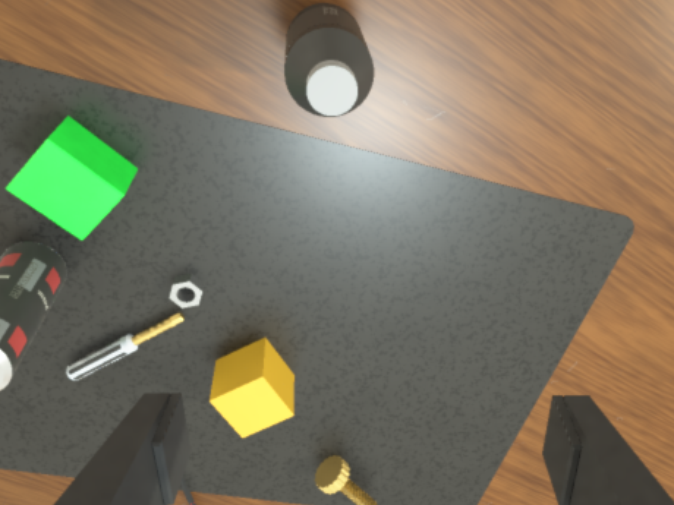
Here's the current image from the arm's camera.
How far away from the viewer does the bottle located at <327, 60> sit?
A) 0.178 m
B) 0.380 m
B) 0.380 m
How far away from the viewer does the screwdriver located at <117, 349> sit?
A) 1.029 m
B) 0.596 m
B) 0.596 m
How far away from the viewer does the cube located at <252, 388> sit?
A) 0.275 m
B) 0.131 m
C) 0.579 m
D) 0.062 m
C) 0.579 m
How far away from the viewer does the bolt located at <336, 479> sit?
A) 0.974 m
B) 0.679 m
B) 0.679 m
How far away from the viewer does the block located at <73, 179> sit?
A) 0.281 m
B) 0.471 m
B) 0.471 m
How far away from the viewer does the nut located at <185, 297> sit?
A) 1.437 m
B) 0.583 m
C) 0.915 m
B) 0.583 m
